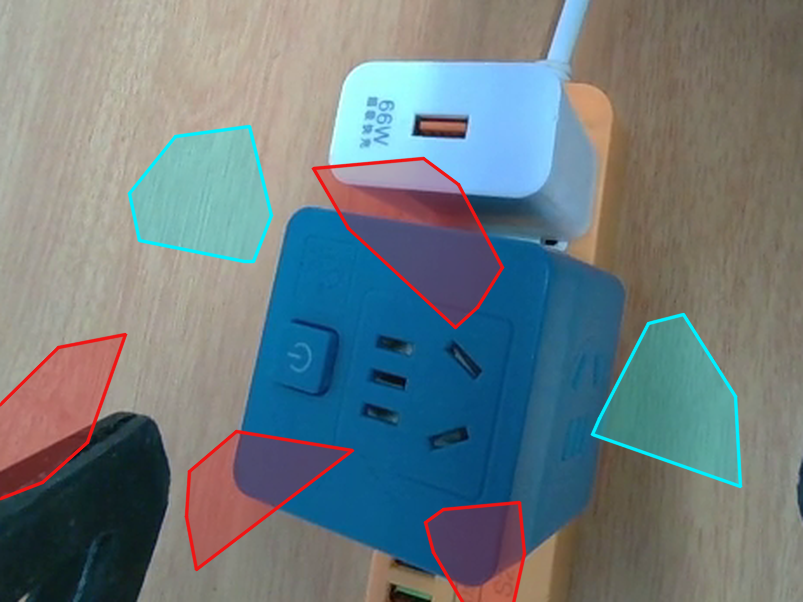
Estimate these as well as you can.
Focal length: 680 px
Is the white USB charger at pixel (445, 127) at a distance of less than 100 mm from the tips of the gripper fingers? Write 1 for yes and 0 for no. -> 1
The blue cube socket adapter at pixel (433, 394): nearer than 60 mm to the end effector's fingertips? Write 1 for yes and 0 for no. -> 1
